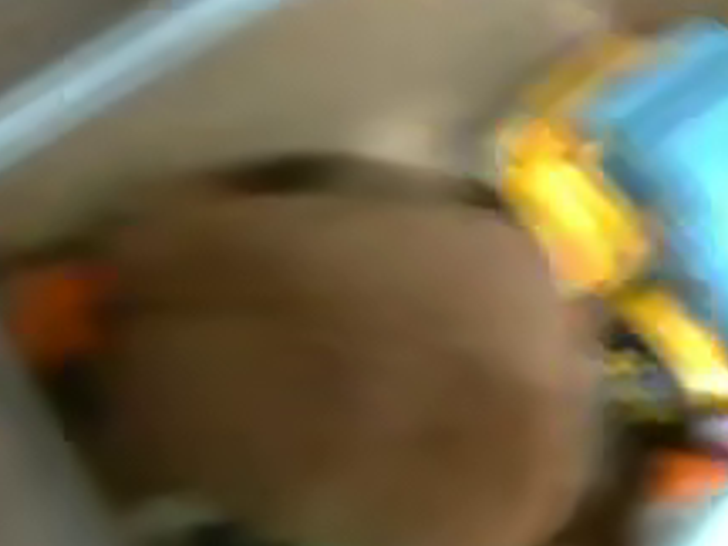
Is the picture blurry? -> Yes, very blurry.
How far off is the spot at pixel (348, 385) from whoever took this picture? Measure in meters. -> about 0.195m
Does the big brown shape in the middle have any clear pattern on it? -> No, it shows only soft, smeared shades of brown with no clear pattern.
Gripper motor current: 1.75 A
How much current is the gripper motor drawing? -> The gripper motor is drawing 1.75 A.
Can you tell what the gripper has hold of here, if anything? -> No, the view is too blurred to tell whether the gripper is holding or touching anything.
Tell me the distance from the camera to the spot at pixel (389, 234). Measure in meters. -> about 0.208m
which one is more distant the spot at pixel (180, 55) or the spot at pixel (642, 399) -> the spot at pixel (642, 399)
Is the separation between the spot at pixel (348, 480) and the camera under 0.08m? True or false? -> false
